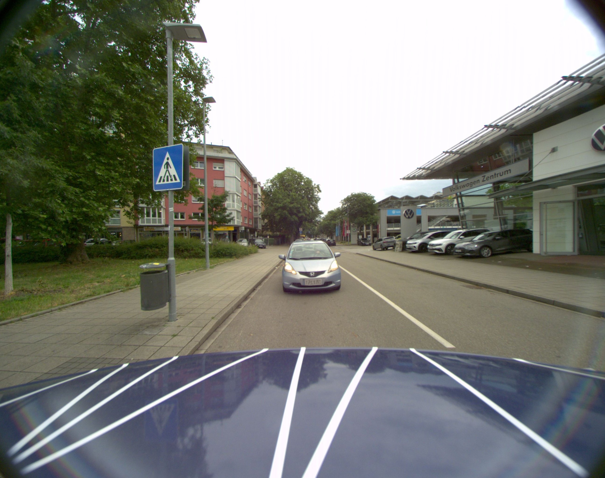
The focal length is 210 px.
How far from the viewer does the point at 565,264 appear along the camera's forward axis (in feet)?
29.0

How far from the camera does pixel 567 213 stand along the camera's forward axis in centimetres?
966

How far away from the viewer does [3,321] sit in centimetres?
389

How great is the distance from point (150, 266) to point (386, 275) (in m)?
12.6

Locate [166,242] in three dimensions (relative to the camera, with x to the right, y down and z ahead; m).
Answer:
(-9.85, 0.09, 15.25)

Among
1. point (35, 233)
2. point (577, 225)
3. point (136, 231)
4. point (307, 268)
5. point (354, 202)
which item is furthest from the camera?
point (354, 202)

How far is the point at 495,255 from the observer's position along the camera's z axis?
11728 mm

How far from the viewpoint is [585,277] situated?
7.15 metres

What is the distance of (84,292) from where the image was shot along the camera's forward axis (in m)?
6.39

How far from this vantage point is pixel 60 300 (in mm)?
5563

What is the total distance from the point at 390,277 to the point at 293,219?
31464 mm

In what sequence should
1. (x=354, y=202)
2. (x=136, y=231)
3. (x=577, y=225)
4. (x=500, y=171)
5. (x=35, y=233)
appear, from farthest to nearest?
(x=354, y=202), (x=136, y=231), (x=500, y=171), (x=577, y=225), (x=35, y=233)

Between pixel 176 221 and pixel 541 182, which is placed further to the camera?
pixel 176 221

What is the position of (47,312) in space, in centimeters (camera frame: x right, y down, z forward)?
(-547, 152, 454)

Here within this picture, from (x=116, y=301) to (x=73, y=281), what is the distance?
4349 mm

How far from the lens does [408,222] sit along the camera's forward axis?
23.2 m

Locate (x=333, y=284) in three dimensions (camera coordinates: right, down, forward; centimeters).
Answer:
(85, 123, 604)

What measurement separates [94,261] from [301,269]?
14929mm

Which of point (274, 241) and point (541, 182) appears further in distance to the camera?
point (274, 241)

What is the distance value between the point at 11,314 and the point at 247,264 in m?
9.71

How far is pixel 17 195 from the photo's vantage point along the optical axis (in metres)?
5.29

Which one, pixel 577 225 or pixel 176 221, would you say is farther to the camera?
pixel 176 221

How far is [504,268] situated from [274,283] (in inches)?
407
